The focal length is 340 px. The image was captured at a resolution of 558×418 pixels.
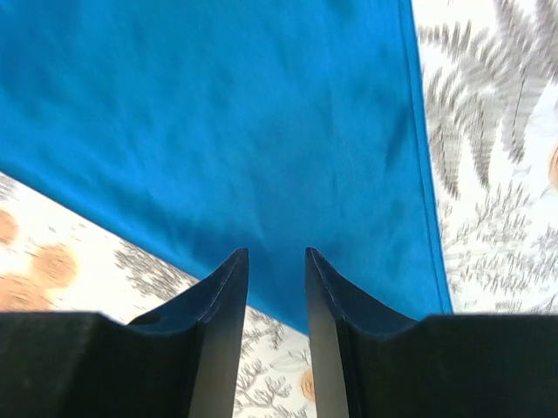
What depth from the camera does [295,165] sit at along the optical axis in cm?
19.5

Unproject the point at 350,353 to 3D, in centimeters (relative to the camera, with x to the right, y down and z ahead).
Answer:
(1.1, 2.2, 5.3)

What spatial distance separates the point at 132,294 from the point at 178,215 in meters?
0.07

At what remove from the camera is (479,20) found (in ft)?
0.57

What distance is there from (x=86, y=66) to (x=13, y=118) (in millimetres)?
51

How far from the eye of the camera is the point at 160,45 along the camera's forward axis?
0.18 meters

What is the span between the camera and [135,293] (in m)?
0.22

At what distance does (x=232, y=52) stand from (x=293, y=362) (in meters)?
0.20

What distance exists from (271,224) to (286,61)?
0.09m

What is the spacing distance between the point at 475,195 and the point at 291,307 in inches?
5.18

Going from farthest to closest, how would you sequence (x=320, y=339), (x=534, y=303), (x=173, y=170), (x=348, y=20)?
(x=534, y=303), (x=173, y=170), (x=348, y=20), (x=320, y=339)

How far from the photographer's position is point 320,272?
0.11m

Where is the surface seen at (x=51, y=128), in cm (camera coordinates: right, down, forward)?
(-12.7, -4.7, 18.8)

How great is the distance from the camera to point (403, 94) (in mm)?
183

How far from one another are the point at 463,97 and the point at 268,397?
236 mm

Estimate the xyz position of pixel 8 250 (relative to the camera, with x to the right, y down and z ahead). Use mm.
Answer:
(-172, 24, 215)

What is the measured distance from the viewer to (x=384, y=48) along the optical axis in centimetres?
17.6

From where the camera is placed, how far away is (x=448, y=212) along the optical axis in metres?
0.21

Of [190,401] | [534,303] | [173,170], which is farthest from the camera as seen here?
[534,303]

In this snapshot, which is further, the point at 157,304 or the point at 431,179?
the point at 157,304

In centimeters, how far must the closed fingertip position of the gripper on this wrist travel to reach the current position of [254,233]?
6.0

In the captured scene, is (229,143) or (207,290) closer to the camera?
(207,290)

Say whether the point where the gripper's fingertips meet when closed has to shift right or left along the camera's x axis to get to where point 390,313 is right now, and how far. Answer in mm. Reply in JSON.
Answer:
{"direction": "right", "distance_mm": 27}

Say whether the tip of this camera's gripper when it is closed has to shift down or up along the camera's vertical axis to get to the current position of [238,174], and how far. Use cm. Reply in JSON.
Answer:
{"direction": "up", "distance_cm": 4.1}

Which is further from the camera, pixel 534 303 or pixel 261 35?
pixel 534 303

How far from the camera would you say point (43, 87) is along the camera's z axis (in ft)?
0.60

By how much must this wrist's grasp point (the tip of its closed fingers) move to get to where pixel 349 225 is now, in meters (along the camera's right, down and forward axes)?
(0.043, -0.012, 0.057)
